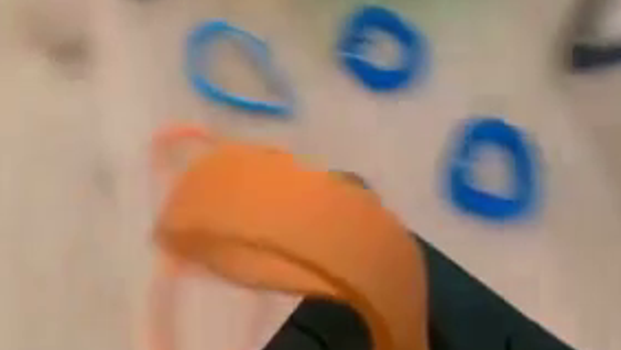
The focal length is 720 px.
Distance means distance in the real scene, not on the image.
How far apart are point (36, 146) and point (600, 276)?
0.282m

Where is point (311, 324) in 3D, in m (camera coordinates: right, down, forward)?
(0.000, 0.015, 0.074)

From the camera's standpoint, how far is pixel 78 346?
0.310m

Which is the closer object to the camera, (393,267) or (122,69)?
(393,267)

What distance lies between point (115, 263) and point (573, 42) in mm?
263

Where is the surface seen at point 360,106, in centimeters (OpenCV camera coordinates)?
(2.7, -3.7, 38.1)

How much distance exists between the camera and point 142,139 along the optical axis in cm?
36.8

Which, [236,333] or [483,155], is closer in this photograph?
[236,333]

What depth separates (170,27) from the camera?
1.346 ft

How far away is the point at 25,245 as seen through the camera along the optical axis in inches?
13.20

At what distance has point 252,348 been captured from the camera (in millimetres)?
309

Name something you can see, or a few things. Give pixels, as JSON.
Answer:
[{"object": "orange rubber band", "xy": [287, 238]}]

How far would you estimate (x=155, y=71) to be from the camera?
392mm

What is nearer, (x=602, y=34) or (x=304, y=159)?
(x=304, y=159)

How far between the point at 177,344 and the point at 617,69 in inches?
10.97

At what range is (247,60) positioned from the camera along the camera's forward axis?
397 millimetres

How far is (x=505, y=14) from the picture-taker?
41.9 cm

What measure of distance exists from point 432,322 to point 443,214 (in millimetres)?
272
